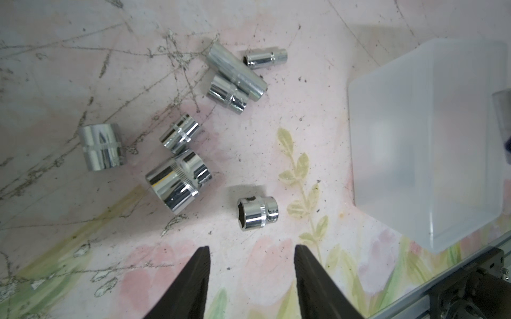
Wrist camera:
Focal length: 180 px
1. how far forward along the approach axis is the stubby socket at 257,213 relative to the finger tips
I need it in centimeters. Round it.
4 cm
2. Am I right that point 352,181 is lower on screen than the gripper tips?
no
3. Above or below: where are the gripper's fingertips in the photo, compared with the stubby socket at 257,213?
below
